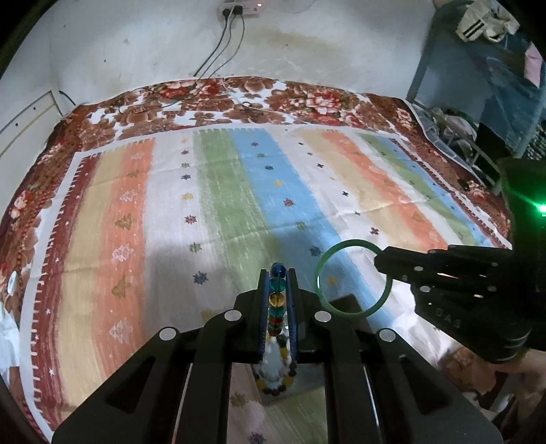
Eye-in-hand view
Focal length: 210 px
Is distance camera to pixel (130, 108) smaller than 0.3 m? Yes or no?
No.
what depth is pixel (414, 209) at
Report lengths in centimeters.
Close to 49.3 cm.
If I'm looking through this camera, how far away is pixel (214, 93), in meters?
0.756 m, roughly.
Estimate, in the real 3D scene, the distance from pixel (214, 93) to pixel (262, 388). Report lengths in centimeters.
Roughly 98.8 cm.
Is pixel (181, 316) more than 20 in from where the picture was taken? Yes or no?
No.
